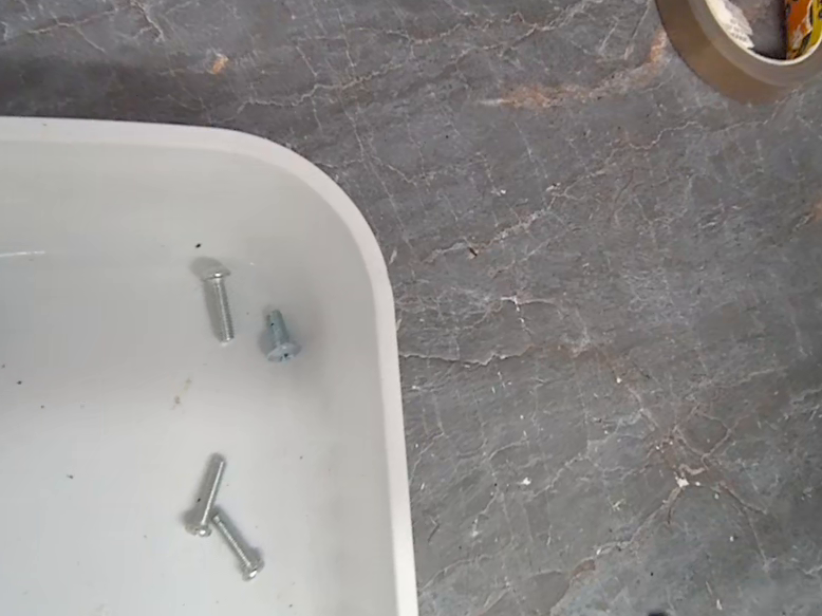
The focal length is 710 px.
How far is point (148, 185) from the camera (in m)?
0.203
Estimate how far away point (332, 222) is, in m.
0.202
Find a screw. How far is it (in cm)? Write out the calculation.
Location: (218, 518)
Edges: (214, 507), (257, 575)
Size in pixels = √((257 − 214)² + (575 − 507)²) = 80 px
Physical size ≈ 2.5 cm
Distance from the camera = focal length × physical size / size in pixels = 710 × 2.5 / 80 = 22.2 cm
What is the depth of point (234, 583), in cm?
22.6
